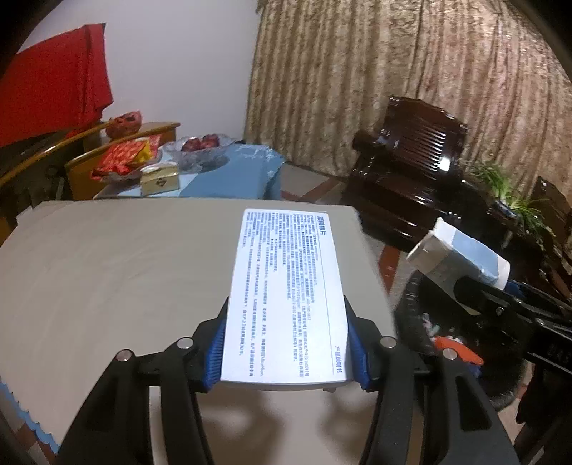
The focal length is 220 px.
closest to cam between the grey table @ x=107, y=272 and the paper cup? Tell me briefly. The nearer one is the paper cup.
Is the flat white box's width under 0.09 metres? yes
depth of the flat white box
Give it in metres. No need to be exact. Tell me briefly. The flat white box sits about 0.10 metres away.
